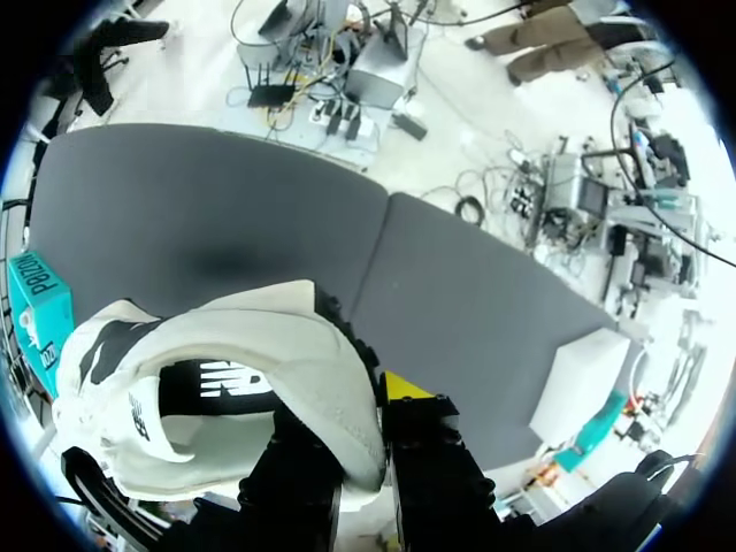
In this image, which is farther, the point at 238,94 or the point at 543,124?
the point at 543,124

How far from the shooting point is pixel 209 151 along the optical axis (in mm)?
277

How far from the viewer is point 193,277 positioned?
0.31 metres

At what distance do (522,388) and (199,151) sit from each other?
2.876 feet

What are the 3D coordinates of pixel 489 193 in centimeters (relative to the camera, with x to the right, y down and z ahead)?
(67.1, -50.5, 119.0)

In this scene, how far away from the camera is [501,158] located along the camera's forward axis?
1163mm

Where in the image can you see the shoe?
(231, 381)

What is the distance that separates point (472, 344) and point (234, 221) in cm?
47.3

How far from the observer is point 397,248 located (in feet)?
1.22

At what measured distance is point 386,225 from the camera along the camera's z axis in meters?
0.36

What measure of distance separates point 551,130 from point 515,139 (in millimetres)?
523

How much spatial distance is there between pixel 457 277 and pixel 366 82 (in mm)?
860

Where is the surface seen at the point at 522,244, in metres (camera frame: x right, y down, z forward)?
(0.958, -0.244, 1.303)

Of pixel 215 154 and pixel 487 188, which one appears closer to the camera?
pixel 215 154

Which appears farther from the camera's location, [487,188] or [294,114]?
[487,188]

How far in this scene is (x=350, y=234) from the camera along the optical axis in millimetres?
352

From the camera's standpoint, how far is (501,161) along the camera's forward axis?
3.830 feet

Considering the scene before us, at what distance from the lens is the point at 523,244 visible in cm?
130.4

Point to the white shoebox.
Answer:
(587, 373)
